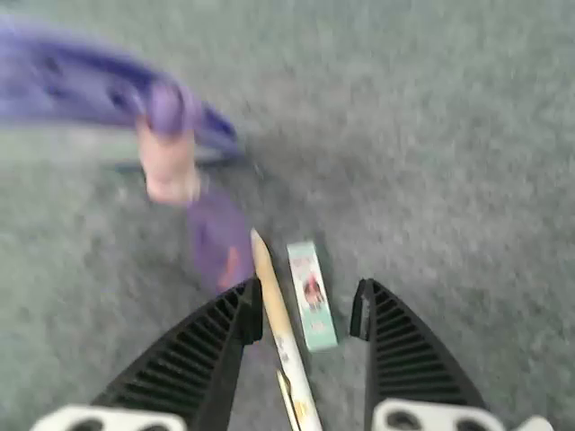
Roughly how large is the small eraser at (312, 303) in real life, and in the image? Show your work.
Physical size ≈ 6.0 cm
Endpoints: (298, 243), (323, 348)
Size in pixels = √((323 - 298)² + (348 - 243)²) = 108 px
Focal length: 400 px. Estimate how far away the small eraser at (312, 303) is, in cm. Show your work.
Distance = focal length × physical size / size in pixels = 400 × 6.0 / 108 = 22.2 cm
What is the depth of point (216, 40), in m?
0.33
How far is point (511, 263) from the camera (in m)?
0.24
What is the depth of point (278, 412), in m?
0.22
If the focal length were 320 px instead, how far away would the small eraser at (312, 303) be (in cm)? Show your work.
Distance = focal length × physical size / size in pixels = 320 × 6.0 / 108 = 17.8 cm
